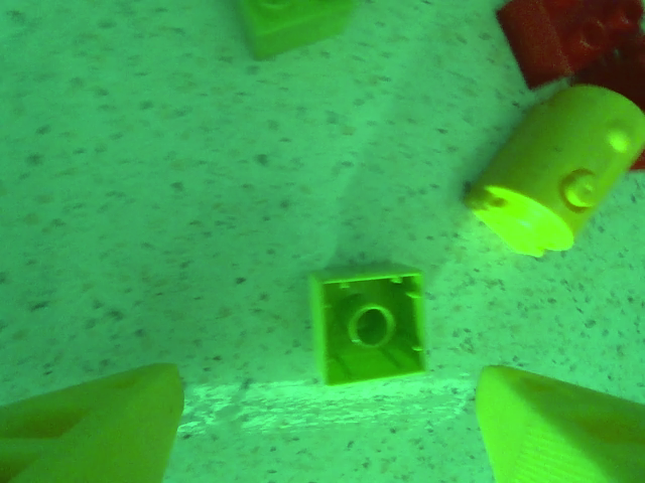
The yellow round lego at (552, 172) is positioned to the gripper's right.
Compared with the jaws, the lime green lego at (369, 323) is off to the right.
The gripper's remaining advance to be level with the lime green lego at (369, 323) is 3.5 cm.
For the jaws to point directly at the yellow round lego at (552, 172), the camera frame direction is up.
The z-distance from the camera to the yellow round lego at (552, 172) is 11.7 cm.
